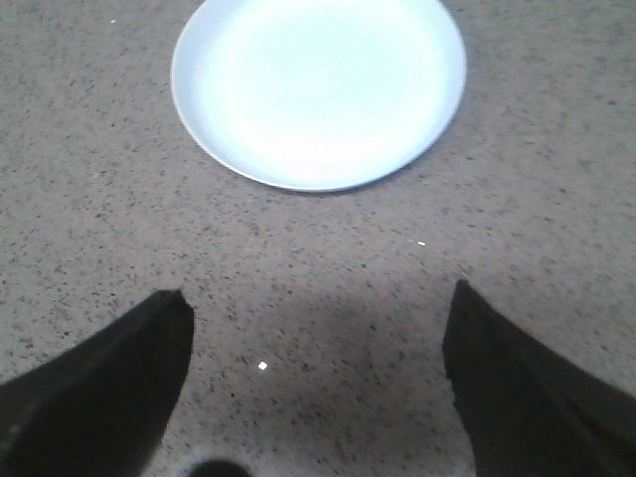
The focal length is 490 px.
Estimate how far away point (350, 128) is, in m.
0.312
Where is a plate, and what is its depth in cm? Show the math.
Position in the image: (308, 94)
Edge pixels: (173, 95), (460, 95)
Size in the image = 460 - 173 = 287 px
Real size: about 17.8 cm
Depth = focal length * real size / size in the image = 490 * 17.8 / 287 = 30.4 cm
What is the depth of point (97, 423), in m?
0.077
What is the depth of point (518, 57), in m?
0.327
